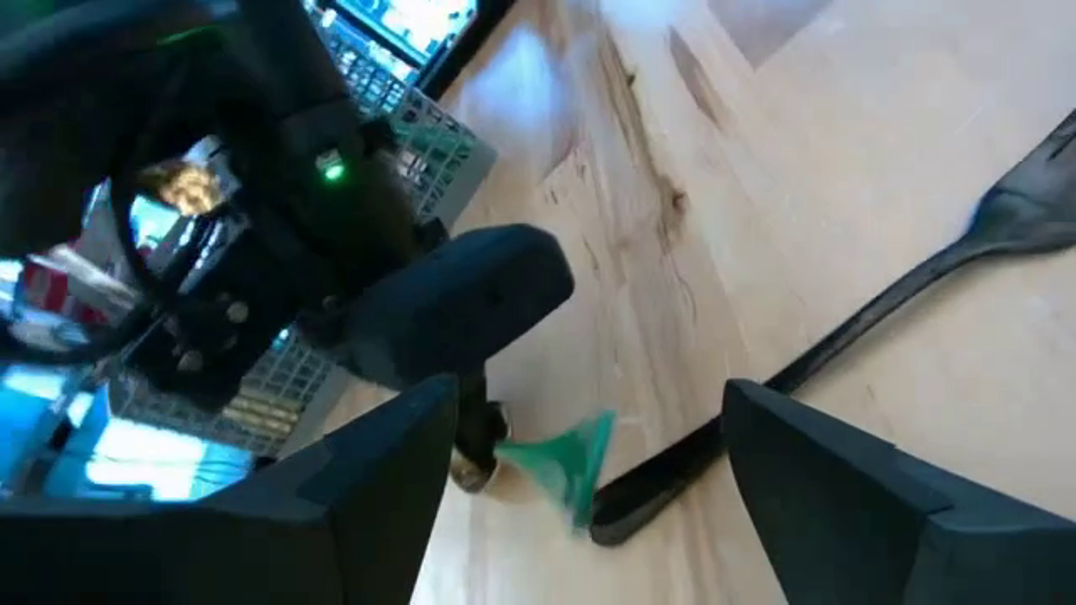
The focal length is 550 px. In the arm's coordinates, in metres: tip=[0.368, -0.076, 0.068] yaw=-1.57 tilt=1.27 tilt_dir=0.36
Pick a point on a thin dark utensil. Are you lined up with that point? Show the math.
Thin dark utensil: at (1026, 212)
Going straight down, the gripper lands at: (767, 492)
Offset right in the image ~ 0.079 m
Offset up in the image ~ 0.034 m
Image right, in the arm's axes = (cos(yaw), sin(yaw)) = (cos(-1.57), sin(-1.57)) = (0.001, -1.000)
Image up, in the arm's axes = (-sin(yaw), cos(yaw)) = (1.000, 0.001)
Move = offset right * image right + offset up * image up = 0.079 * (0.001, -1.000) + 0.034 * (1.000, 0.001) = (0.034, -0.079) m
Target = tip + move = (0.368, -0.076) + (0.034, -0.079) = (0.402, -0.155) m
Length of the move = sqrt(0.034**2 + (-0.079)**2) = 0.086 m
Lined up (within 0.02 m)? 0.086 >= 0.02, so no
